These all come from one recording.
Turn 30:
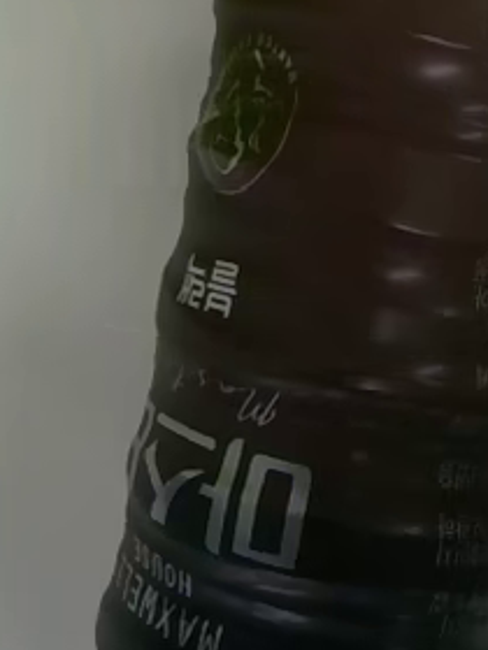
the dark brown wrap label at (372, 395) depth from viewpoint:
4.9 inches.
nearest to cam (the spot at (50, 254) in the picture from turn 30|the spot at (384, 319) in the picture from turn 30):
The spot at (384, 319) in the picture from turn 30.
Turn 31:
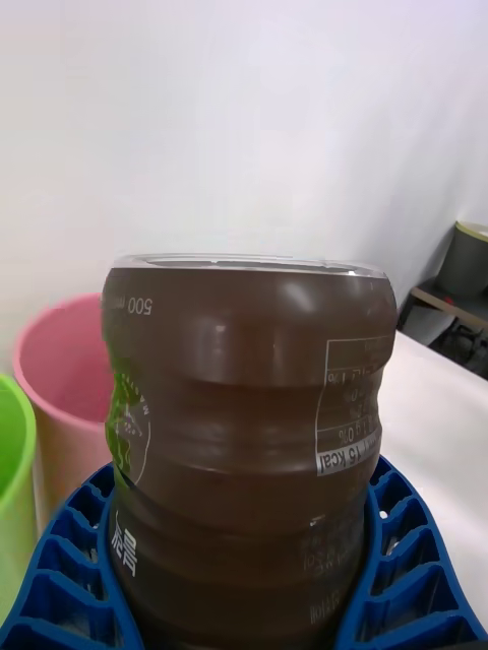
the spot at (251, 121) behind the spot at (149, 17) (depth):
5.7 inches.
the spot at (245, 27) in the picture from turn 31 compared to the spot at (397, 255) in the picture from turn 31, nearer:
The spot at (245, 27) in the picture from turn 31.
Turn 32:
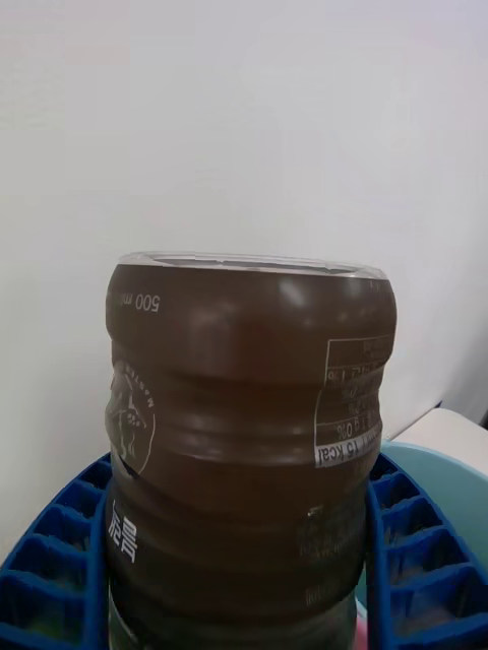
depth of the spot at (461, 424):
29.1 inches.
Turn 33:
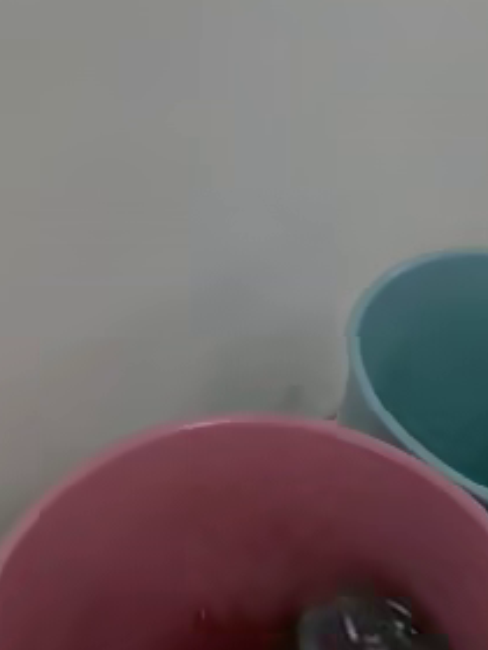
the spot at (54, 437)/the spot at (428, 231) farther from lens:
The spot at (428, 231).
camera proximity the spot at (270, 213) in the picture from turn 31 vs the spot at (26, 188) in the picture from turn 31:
The spot at (26, 188) in the picture from turn 31.
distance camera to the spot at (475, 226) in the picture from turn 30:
4.9 inches.
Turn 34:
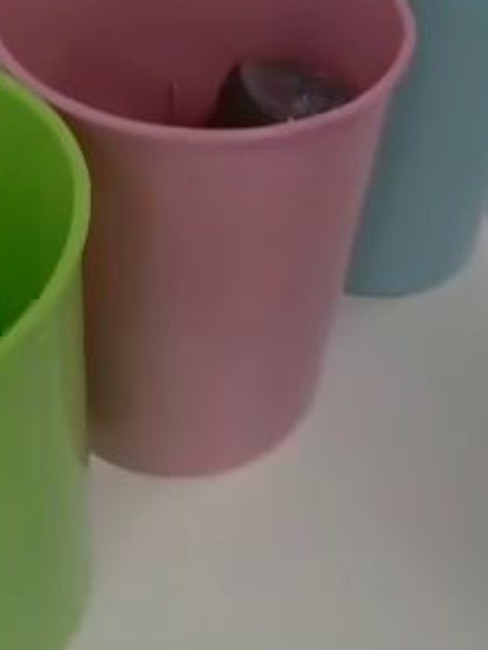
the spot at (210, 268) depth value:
13.5 inches.
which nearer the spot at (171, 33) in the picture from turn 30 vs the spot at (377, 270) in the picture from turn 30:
The spot at (377, 270) in the picture from turn 30.
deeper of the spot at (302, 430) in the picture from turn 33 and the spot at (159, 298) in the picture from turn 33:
The spot at (159, 298) in the picture from turn 33.
